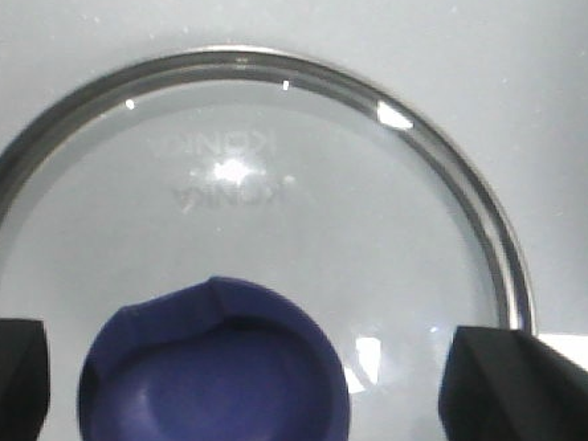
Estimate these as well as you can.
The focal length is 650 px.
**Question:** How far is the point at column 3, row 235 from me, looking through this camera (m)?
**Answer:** That's 0.196 m.

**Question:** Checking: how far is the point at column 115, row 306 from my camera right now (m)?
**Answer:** Somewhere near 0.199 m.

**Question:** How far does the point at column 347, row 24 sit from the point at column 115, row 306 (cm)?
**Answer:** Somewhere around 11.0 cm.

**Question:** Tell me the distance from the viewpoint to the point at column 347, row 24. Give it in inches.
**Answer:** The depth is 7.5 in.

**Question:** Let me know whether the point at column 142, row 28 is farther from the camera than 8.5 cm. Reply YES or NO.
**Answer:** YES

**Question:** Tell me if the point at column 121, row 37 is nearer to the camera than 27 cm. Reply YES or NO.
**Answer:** YES

